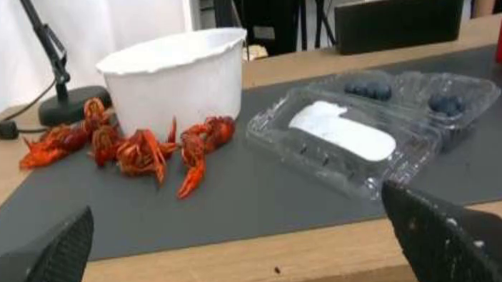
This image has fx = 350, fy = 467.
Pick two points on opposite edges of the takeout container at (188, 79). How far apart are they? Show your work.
Real size ~ 18.4 cm
Edge pixels: (113, 102), (241, 64)
Size in pixels = sqrt((241 - 113)**2 + (102 - 64)**2) = 134 px
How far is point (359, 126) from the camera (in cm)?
36.0
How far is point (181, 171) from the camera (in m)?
0.416
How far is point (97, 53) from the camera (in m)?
0.860
